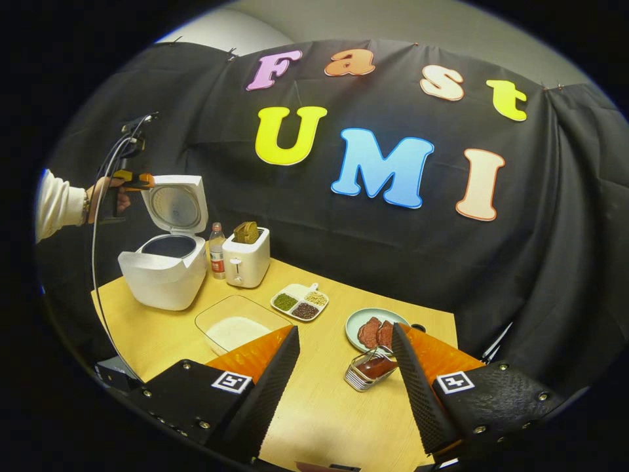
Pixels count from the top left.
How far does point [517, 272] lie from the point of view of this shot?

Roughly 48.0cm from the viewpoint.

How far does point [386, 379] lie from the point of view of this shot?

Roughly 34.9cm from the viewpoint.

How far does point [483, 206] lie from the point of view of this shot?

Roughly 54.6cm from the viewpoint.

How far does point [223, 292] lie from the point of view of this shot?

Roughly 62.2cm from the viewpoint.

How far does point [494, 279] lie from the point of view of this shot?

Roughly 54.9cm from the viewpoint.

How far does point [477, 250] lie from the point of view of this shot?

Roughly 58.7cm from the viewpoint.

